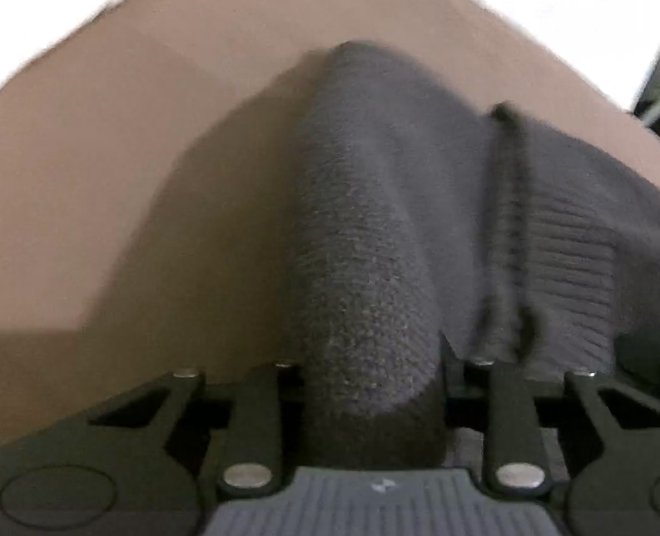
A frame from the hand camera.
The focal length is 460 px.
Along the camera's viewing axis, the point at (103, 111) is 22 centimetres out.
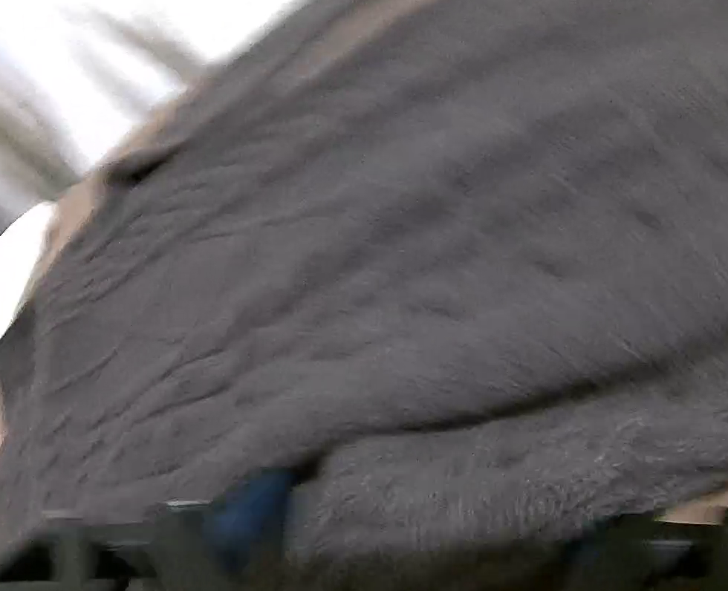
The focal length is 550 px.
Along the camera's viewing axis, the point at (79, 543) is 8 centimetres out.
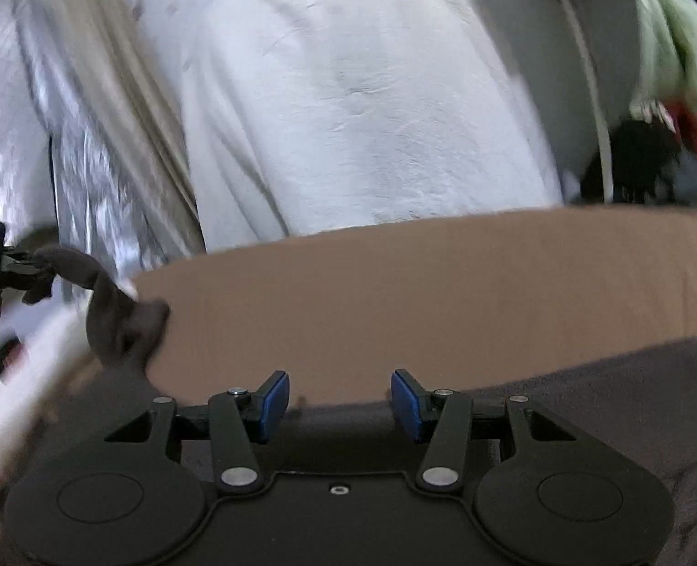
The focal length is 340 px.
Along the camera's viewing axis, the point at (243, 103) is 61 centimetres out.
